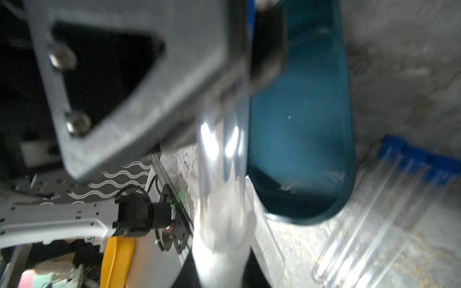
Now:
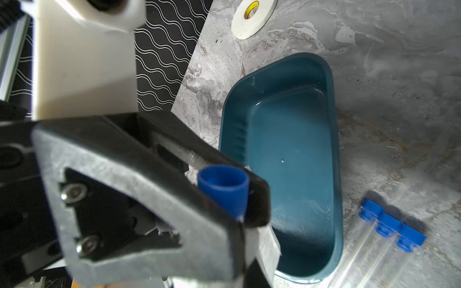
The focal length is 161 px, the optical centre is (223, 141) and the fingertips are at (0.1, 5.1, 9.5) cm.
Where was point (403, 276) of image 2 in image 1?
[436, 215]
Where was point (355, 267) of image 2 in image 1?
[375, 213]
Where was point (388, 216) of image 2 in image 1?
[414, 150]
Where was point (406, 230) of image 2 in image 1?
[439, 159]
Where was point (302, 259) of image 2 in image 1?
[303, 206]
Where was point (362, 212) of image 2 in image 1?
[381, 150]
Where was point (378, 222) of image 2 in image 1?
[402, 158]
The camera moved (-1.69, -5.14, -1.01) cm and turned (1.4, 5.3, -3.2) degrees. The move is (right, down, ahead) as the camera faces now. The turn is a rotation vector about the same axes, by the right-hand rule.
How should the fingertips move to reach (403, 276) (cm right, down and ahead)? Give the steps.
Match in image 1: (436, 215)
Lens distortion: small, but non-square pixels can throw off triangulation
Depth ≈ 15.2 cm
Right of the camera ≈ 17.0 cm
Down from the camera ≈ 11.9 cm
From the fingertips = (right, down, depth) - fingertips = (17.0, 11.9, 15.2) - (0.1, 5.1, 9.5) = (16.9, 6.8, 5.7) cm
Between the fingers? no
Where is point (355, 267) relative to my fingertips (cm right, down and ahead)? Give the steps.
Match in image 1: (375, 213)
Lens distortion: small, but non-square pixels can throw off triangulation
Depth ≈ 17.5 cm
Right of the camera ≈ 14.4 cm
Down from the camera ≈ 12.8 cm
From the fingertips = (right, down, depth) - fingertips = (14.4, 12.8, 17.5) - (0.1, 5.1, 9.5) = (14.3, 7.7, 8.0) cm
Between the fingers? no
